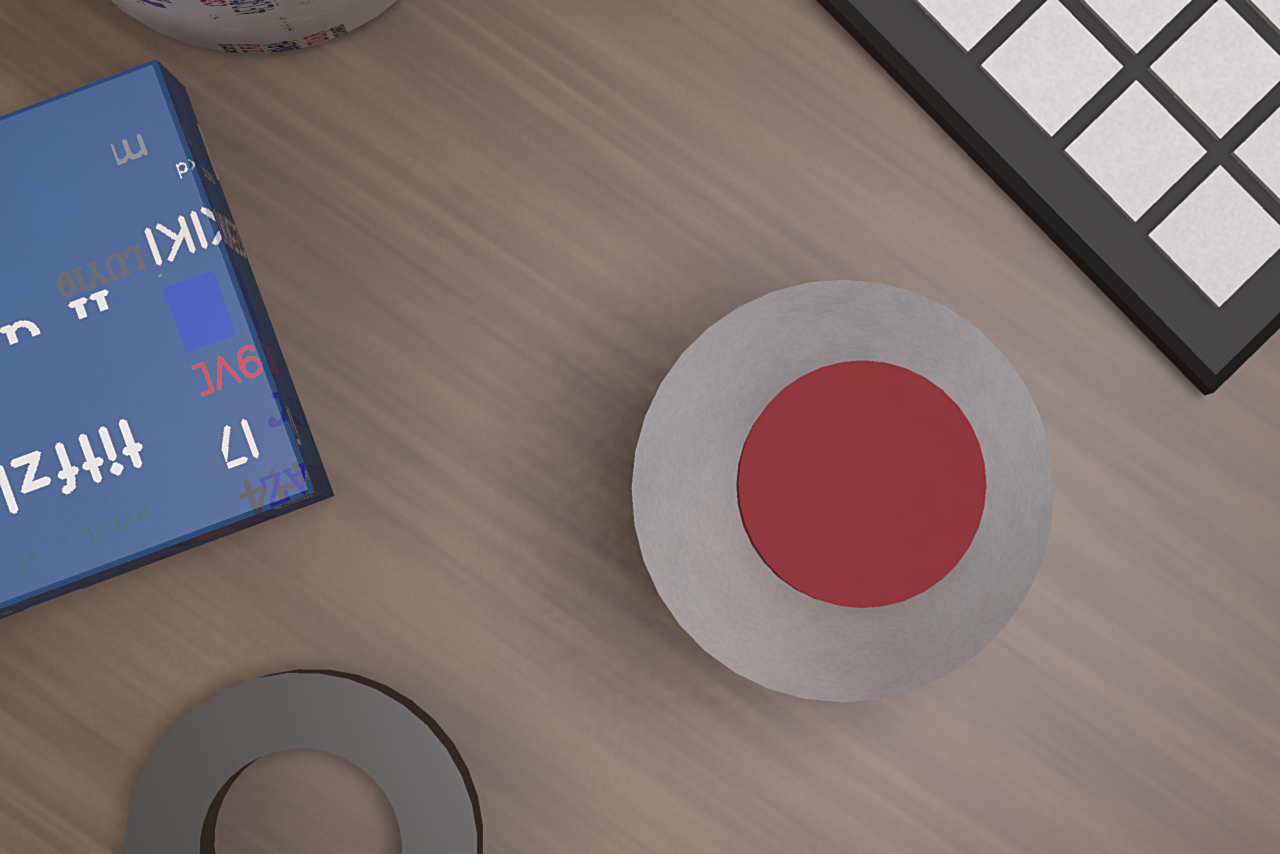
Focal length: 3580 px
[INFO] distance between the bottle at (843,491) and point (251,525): 6.8 in
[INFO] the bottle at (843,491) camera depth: 17.0 in
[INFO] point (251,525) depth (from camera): 22.8 in
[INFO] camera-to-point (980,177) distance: 23.1 in
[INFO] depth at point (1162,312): 22.5 in
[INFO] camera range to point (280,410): 21.7 in
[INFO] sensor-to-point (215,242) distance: 21.7 in
